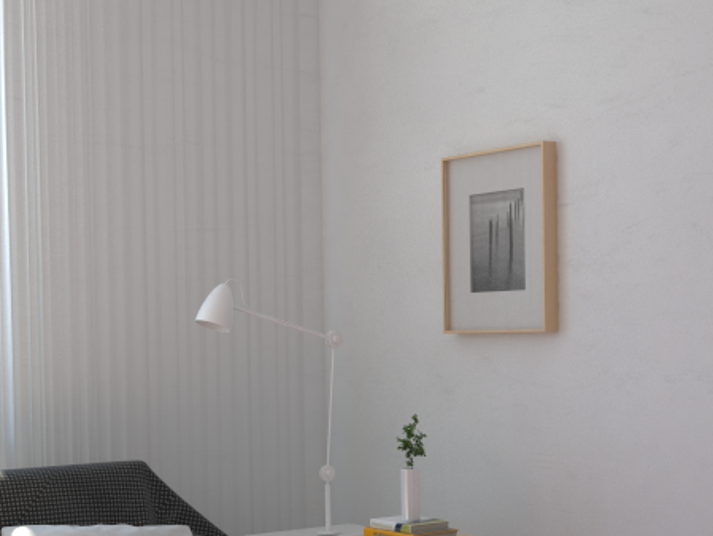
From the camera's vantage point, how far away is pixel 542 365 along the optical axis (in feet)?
13.0

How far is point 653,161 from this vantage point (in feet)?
12.0

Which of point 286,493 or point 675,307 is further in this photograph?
point 286,493

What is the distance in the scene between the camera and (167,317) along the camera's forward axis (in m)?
4.36

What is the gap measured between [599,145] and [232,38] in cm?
135

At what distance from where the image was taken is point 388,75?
4.55 metres

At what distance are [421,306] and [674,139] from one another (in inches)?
42.4

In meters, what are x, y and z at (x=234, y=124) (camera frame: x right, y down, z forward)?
(-0.39, -0.46, 4.56)

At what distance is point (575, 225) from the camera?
153 inches

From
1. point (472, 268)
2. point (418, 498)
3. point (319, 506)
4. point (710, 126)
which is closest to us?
point (710, 126)

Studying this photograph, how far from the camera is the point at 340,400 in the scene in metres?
4.73

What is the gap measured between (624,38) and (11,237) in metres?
1.80

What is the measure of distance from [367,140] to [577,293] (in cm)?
106

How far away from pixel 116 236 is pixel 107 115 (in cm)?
36

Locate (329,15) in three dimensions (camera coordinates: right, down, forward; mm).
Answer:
(-92, -844, 4813)

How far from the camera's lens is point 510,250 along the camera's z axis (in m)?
4.02

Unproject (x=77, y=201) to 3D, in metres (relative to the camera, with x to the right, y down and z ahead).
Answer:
(-0.84, -0.20, 4.21)

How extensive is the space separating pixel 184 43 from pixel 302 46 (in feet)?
1.63

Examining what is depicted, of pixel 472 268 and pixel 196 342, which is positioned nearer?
pixel 472 268

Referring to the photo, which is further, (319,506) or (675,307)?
(319,506)

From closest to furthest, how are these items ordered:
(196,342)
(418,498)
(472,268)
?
(418,498) → (472,268) → (196,342)

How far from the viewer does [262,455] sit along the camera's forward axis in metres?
4.54

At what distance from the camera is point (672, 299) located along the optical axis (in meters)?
3.60
